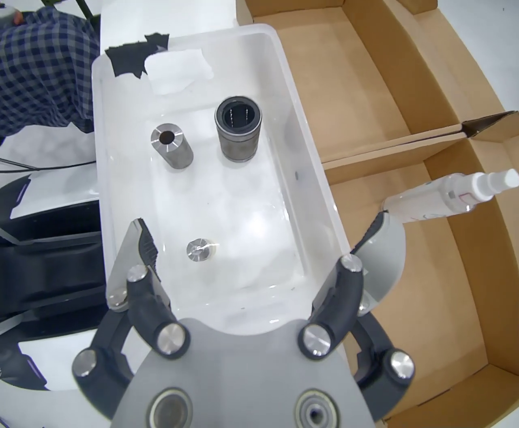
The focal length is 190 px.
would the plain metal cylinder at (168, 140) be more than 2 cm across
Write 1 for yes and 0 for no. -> 1
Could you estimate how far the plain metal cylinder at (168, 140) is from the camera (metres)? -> about 0.232 m
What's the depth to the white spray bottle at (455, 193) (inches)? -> about 6.4 in
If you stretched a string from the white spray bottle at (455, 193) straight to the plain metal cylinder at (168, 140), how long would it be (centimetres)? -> about 30.3 cm
